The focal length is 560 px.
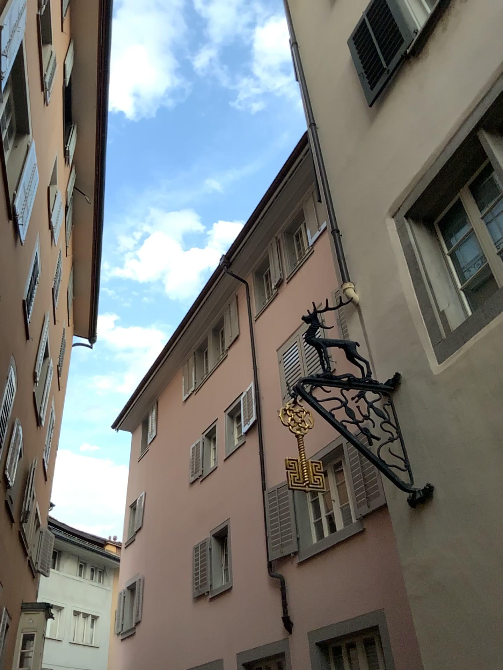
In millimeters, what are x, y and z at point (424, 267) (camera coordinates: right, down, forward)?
(1326, -512, 4336)

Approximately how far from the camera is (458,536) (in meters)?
3.46

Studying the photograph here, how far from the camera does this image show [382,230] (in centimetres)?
491

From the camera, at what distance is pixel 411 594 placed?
3.85 meters

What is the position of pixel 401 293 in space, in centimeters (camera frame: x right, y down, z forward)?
(117, -32, 444)

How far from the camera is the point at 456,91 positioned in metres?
4.19

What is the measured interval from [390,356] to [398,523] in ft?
4.21

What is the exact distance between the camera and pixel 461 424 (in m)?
3.59

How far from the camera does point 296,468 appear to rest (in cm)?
374

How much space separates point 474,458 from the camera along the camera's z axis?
3424 mm

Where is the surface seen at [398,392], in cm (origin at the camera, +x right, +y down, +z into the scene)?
(112, 45, 430)

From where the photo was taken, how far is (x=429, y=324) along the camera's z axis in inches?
162

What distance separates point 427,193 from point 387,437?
194cm

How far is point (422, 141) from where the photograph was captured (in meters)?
4.56
